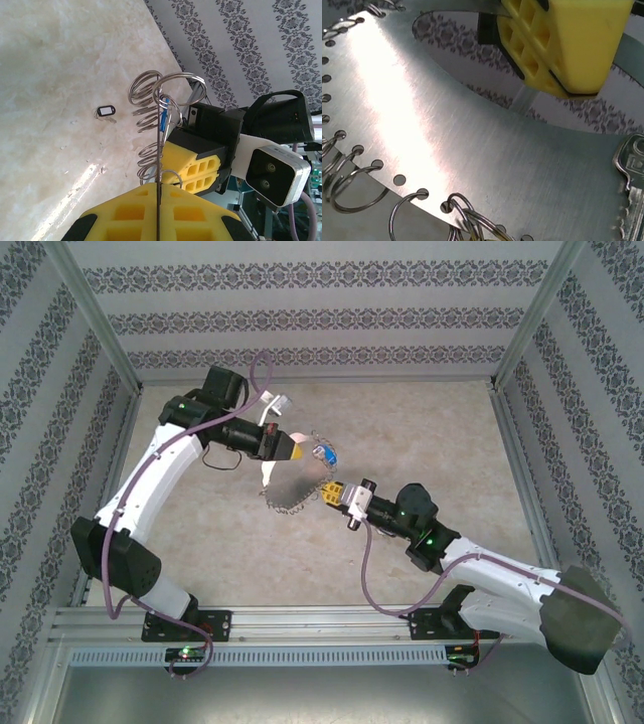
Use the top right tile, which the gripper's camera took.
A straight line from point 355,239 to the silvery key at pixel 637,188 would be 350 mm long.
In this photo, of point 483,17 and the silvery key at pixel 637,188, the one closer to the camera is the silvery key at pixel 637,188.
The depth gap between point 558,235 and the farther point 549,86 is 39 mm.
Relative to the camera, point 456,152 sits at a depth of 109 mm.
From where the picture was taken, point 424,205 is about 99 mm away.
